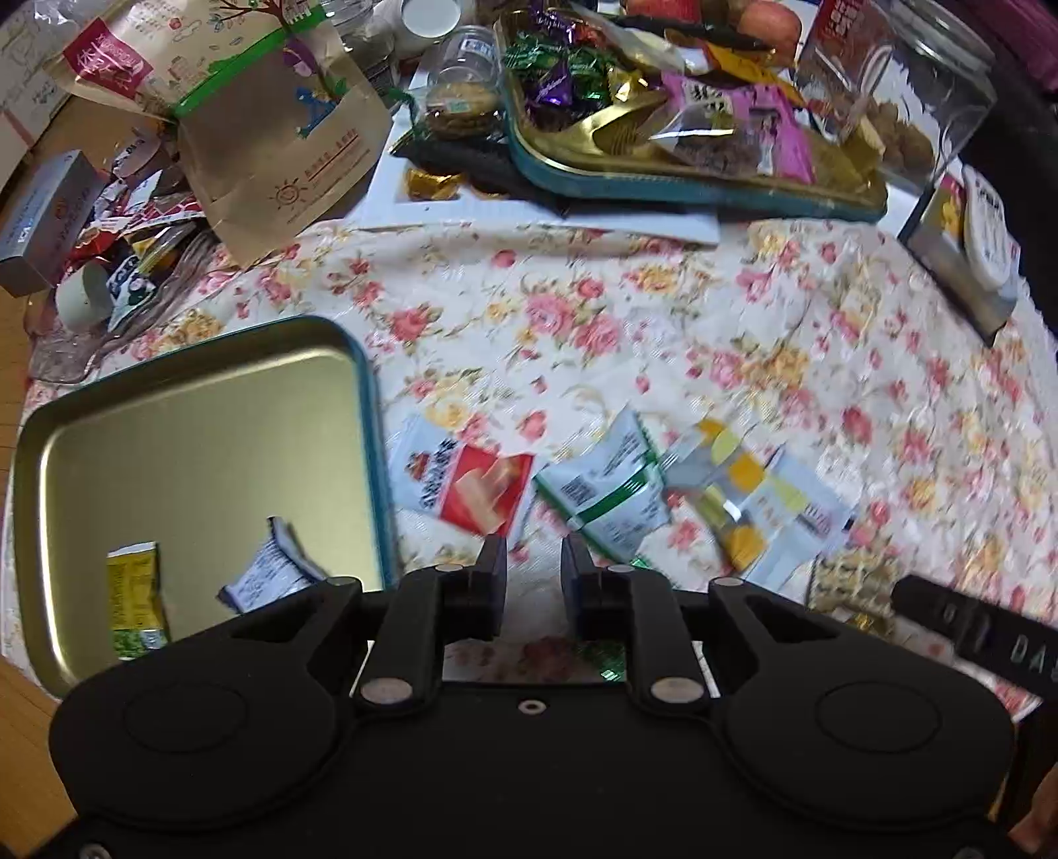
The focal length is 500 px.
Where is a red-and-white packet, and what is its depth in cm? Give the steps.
Pixel: (446, 478)
Edges: (446, 521), (472, 446)
Size in pixels = √((472 - 446)² + (521 - 446)²) = 79 px
Actual size ≈ 3.7 cm
Distance = focal length × actual size / size in pixels = 500 × 3.7 / 79 = 23.4 cm
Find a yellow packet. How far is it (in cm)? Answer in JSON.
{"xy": [137, 622], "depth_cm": 20.0}
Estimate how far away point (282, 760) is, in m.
0.043
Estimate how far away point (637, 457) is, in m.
0.210
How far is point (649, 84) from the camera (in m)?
0.247
